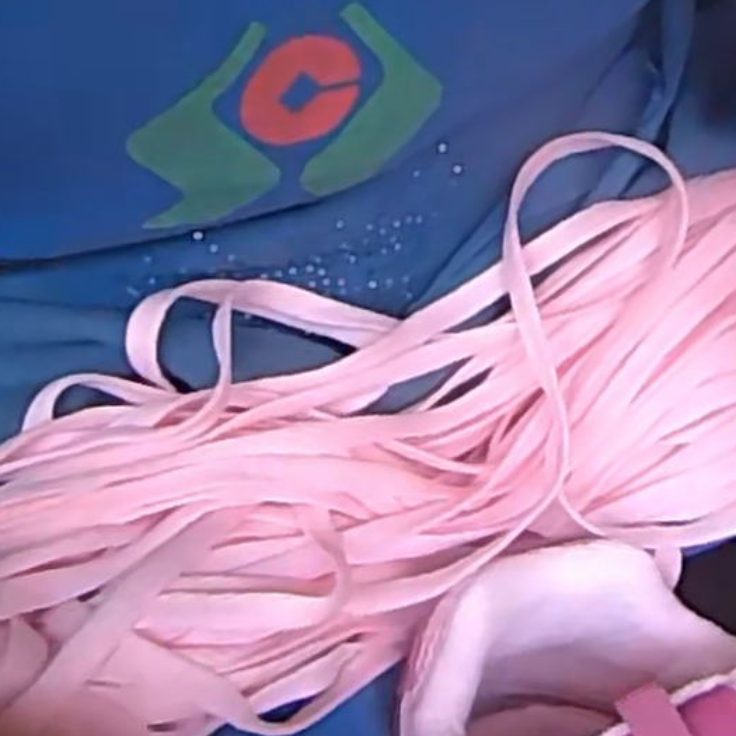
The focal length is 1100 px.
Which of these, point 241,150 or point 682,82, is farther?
point 682,82

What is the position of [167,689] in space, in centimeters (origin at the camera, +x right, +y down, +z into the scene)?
(-4.2, 6.7, 22.7)

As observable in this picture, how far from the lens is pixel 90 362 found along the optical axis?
274 millimetres

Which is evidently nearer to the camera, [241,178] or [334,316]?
[241,178]

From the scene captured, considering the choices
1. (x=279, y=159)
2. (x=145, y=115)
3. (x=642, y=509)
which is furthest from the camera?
(x=642, y=509)

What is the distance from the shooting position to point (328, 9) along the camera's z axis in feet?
0.677

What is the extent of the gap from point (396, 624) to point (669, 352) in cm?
10.4

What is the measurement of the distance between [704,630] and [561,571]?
0.046 m

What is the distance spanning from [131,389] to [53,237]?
4.4cm

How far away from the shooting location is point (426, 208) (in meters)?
0.291

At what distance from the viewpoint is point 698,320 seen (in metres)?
0.301

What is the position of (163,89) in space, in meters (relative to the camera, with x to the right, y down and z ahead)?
(-0.037, -0.050, 0.203)

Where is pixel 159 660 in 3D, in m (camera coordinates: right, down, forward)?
(-0.043, 0.061, 0.228)

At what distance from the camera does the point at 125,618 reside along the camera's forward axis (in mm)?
230

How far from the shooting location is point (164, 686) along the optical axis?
0.227m

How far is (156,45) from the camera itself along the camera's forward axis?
0.636 feet

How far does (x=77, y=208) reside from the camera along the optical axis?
23.7 cm

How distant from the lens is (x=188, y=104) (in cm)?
20.9

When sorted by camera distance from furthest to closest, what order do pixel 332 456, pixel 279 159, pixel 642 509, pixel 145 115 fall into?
pixel 642 509
pixel 332 456
pixel 279 159
pixel 145 115

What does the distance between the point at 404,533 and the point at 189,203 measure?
0.096 m

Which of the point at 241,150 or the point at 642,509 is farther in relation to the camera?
the point at 642,509

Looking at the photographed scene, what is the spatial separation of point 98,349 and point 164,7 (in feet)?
0.354
